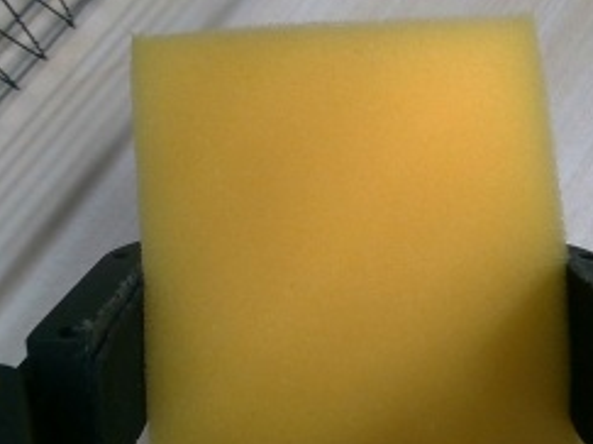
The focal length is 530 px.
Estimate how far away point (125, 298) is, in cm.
7.7
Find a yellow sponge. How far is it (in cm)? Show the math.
Location: (355, 318)
Edges: (148, 290), (560, 271)
Size in pixels = sqrt((560 - 148)^2 + (290 - 271)^2) = 412 px
Real size: about 6.4 cm
Distance = focal length * real size / size in pixels = 530 * 6.4 / 412 = 8.2 cm
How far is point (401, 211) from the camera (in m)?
0.081
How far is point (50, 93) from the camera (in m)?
0.161
